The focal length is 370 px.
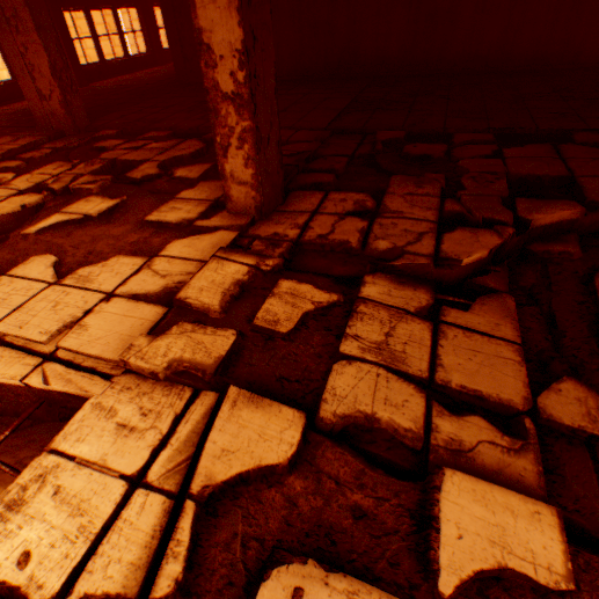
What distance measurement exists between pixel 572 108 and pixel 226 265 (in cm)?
596

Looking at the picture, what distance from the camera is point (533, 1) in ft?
25.9

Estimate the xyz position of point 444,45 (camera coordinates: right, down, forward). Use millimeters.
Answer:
(3165, -5583, 8681)

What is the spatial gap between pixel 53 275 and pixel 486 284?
11.2ft

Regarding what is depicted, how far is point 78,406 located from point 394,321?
6.79 feet

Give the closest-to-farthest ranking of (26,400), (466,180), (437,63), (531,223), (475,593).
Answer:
(475,593) → (26,400) → (531,223) → (466,180) → (437,63)

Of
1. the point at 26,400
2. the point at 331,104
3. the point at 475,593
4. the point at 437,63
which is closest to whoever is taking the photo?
the point at 475,593

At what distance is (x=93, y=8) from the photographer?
1258 centimetres

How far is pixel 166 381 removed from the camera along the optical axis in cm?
200

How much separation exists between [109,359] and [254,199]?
6.49ft

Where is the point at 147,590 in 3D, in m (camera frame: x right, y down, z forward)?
(-0.59, 1.13, 1.35)

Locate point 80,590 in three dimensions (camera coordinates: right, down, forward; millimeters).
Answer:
(-777, 1030, 1221)

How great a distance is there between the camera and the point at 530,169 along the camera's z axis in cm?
400

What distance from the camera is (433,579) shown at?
1327mm

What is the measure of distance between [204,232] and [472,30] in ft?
27.6

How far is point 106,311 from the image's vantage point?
247cm

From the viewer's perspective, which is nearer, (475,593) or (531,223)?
(475,593)

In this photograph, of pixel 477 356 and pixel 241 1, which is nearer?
pixel 477 356

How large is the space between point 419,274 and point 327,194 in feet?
5.68

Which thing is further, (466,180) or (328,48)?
(328,48)

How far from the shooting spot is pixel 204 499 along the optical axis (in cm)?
141

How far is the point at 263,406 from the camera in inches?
68.7

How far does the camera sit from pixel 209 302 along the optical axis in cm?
240
